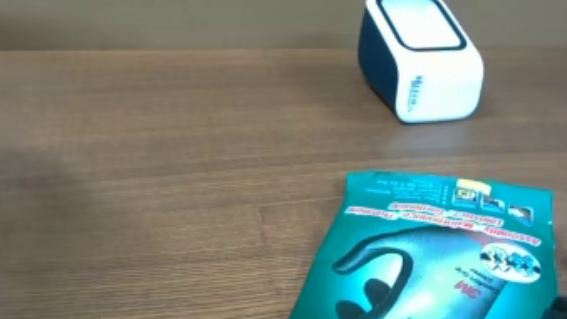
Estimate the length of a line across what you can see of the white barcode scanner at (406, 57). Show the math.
Real size ≈ 11.6 cm
Edge pixels: (359, 57), (480, 57)
Apparent size = 480 - 359 = 121 px
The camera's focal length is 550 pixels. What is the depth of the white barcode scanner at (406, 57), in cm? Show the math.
Depth = focal length · real size / apparent size = 550 · 11.6 / 121 = 52.7 cm
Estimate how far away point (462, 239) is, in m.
0.326
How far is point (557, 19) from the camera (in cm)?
68.1
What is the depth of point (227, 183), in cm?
41.5
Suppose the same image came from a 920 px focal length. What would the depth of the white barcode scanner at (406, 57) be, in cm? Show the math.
Depth = focal length · real size / apparent size = 920 · 11.6 / 121 = 88.2 cm
